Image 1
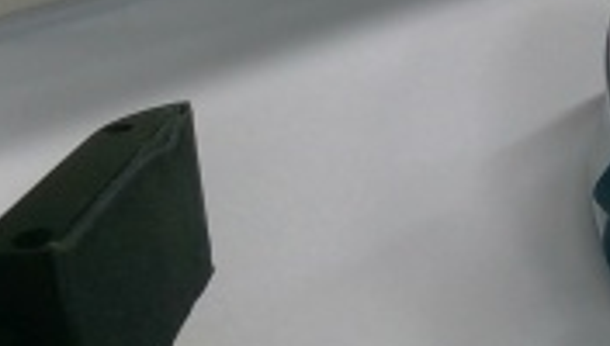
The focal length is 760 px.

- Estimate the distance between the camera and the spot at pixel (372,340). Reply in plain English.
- Roughly 19 cm from the viewpoint.
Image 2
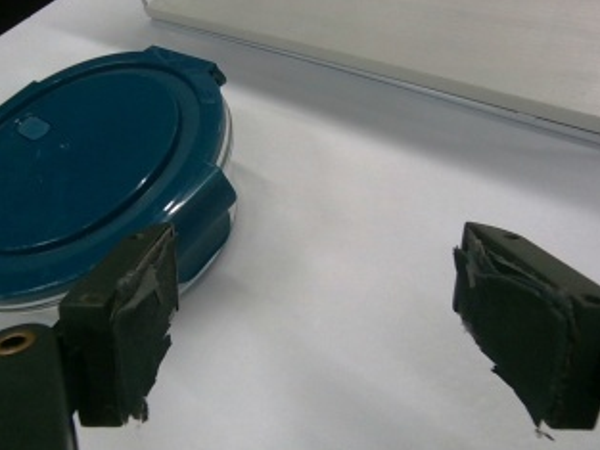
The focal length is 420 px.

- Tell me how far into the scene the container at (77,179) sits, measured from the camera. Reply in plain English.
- Close to 17 cm.
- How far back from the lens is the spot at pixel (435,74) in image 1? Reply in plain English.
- Roughly 24 cm from the viewpoint.
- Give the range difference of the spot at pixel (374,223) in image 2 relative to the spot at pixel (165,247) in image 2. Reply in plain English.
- Approximately 12 cm.
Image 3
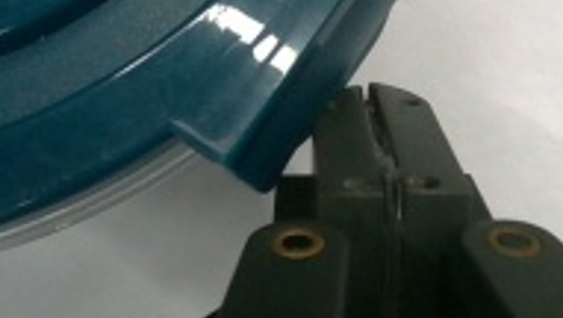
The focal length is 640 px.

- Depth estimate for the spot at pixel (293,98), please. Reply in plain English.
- 8 cm, roughly.
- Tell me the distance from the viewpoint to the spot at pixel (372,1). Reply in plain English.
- Around 8 cm.
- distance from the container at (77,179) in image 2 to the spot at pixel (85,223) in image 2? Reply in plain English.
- Straight line: 3 cm.
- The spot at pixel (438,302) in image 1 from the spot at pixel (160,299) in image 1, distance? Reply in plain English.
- Around 11 cm.
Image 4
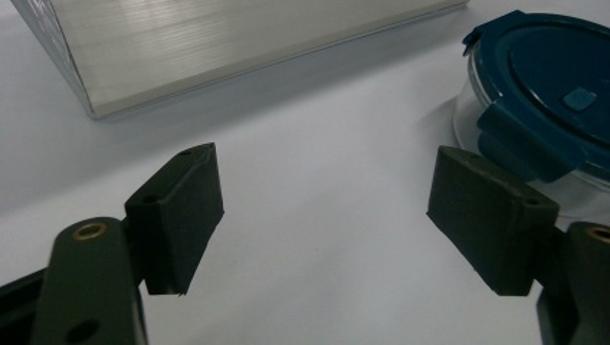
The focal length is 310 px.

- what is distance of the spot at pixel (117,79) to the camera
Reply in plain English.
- Approximately 22 cm.
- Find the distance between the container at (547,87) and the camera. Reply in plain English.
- 18 cm from the camera.
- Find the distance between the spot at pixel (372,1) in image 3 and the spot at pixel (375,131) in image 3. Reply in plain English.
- Roughly 2 cm in a straight line.
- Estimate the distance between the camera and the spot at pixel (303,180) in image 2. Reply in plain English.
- Depth: 24 cm.
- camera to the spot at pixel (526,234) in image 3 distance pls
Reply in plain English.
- The depth is 7 cm.
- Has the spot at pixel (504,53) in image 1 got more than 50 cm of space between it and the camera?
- No.
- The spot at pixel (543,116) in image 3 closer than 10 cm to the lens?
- No.
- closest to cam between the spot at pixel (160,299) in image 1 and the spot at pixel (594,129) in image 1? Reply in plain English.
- Pretty sure it's the spot at pixel (160,299) in image 1.
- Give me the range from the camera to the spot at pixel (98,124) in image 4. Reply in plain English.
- Roughly 21 cm.
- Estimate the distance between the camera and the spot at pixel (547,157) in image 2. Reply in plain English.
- I'd estimate 22 cm.
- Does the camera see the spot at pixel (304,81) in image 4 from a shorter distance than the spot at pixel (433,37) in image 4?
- Yes.
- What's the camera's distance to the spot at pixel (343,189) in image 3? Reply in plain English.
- Maybe 8 cm.
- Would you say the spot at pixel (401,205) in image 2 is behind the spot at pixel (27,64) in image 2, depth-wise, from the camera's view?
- No.
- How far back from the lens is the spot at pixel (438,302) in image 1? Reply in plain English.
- It's roughly 20 cm from the lens.
